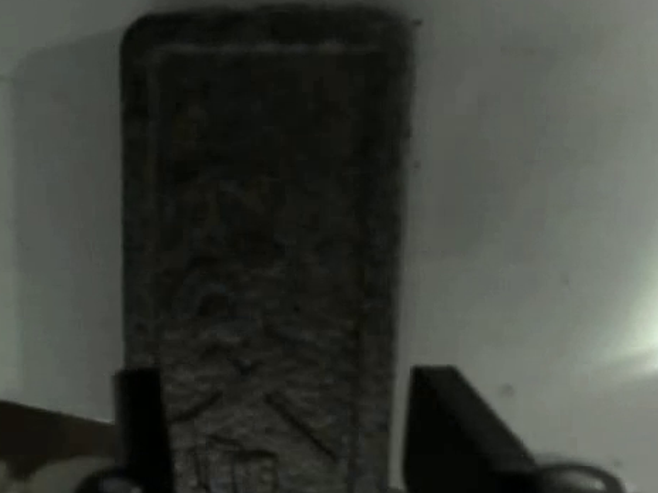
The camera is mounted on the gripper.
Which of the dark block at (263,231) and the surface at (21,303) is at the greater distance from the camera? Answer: The surface at (21,303).
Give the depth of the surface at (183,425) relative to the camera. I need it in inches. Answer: About 7.2 inches.
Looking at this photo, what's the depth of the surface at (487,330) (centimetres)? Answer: About 21.4 centimetres.
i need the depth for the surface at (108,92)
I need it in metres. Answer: About 0.213 metres.
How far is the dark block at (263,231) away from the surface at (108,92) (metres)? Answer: About 0.056 metres.
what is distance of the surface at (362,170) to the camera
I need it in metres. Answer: About 0.177 metres.
